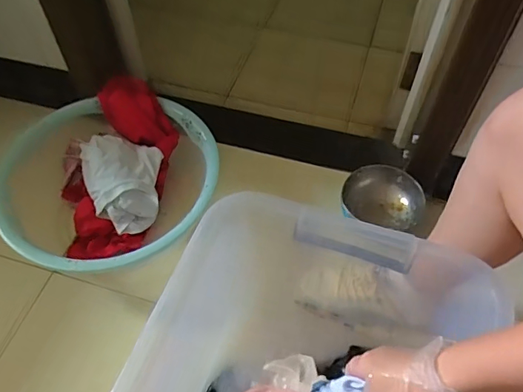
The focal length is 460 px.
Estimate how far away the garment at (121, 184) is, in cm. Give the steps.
Endpoints: (119, 136), (119, 235)
Actual span ≈ 18.2 cm
Span in the image = 235 − 136 = 99 px
Depth = focal length × actual span ÷ span in the image = 460 × 18.2 ÷ 99 = 84.6 cm
